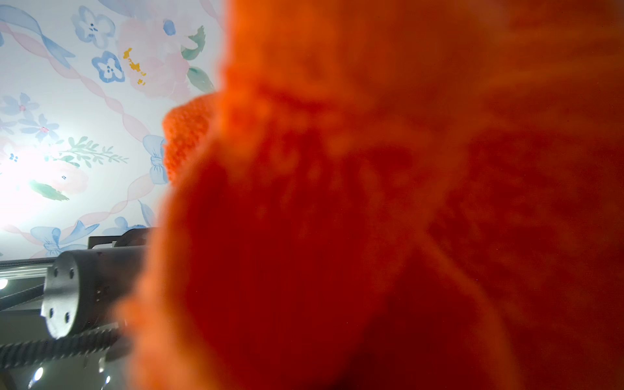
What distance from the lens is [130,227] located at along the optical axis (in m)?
0.710

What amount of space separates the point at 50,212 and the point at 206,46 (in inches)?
24.34

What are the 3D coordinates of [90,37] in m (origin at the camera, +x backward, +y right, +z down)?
(-0.498, -0.474, -0.337)

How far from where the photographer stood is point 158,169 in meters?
0.662

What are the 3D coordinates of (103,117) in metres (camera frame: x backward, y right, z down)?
(-0.562, -0.501, -0.186)

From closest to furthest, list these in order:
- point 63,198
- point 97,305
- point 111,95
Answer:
point 97,305
point 111,95
point 63,198

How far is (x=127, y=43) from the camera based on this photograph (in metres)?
0.526

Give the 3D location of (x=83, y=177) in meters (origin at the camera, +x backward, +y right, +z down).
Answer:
(-0.603, -0.593, -0.046)

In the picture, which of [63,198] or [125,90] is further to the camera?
[63,198]

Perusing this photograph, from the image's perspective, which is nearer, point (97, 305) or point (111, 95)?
point (97, 305)

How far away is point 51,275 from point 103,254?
5.2 cm

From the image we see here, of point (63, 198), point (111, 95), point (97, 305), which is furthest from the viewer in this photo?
point (63, 198)

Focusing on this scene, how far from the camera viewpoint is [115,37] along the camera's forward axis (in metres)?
0.513

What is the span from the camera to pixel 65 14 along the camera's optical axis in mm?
470

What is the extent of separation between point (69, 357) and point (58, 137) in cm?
67.1

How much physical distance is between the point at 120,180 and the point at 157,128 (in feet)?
0.609

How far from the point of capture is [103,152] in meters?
0.594

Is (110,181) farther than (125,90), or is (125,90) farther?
(110,181)

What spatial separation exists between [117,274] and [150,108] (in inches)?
22.31

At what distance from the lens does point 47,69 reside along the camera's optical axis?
0.490m

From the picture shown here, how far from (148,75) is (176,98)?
0.247 ft

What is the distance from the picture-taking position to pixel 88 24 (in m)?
0.489

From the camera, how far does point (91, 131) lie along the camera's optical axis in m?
0.564
